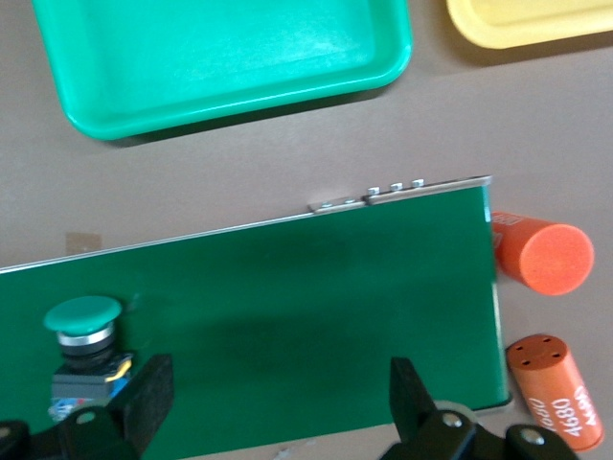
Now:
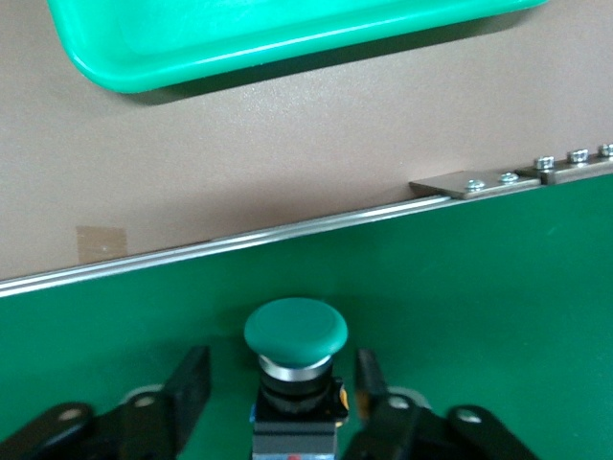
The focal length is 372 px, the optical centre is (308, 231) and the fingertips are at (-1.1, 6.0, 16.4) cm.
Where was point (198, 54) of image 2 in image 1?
[154, 114]
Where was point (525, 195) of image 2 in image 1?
[352, 212]
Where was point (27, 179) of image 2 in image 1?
[32, 197]
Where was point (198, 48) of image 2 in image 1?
[155, 110]
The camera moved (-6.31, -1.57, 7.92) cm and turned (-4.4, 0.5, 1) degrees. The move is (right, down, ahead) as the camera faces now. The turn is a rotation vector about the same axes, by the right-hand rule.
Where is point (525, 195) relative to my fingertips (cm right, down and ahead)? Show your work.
Same point in image 1: (352, 212)
Lens distortion: small
With the camera's turn undone = (352, 212) rotated by (4.4, -0.5, -1) degrees = (348, 182)
Parallax in x = 348 − 525 = -177 px
Pixels from centre = 348 − 308 = 40 px
Depth = (focal length × move right − pixels from centre × move ahead) / parallax = (372 × (-6.31) − 40 × 7.92) / (-177) = (-2347.32 − 316.8) / (-177) = -2664.12 / (-177) = 15.1 cm
Right of the camera = (x − centre x) × depth / focal length = (525 − 308) × 15.1 / 372 = 8.8 cm
Down from the camera = (y − centre y) × depth / focal length = (195 − 231) × 15.1 / 372 = -1.5 cm
Offset = (right, down, depth) − fingertips = (8.8, -1.5, 15.1) − (-1.1, 6.0, 16.4) = (9.9, -7.5, -1.3) cm
Between the fingers? no
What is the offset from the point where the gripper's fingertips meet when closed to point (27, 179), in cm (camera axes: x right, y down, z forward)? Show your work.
Same point in image 1: (32, 197)
Lens distortion: small
With the camera's turn undone = (32, 197) rotated by (4.4, -0.5, -1) degrees = (23, 173)
Parallax in y = 173 − 179 = -6 px, too small to triangulate
Estimated depth ≈ 21.2 cm
Right of the camera ≈ -16.3 cm
Down from the camera ≈ -3.0 cm
Offset = (right, down, depth) − fingertips = (-16.3, -3.0, 21.2) − (-1.1, 6.0, 16.4) = (-15.2, -9.0, 4.8) cm
Between the fingers? no
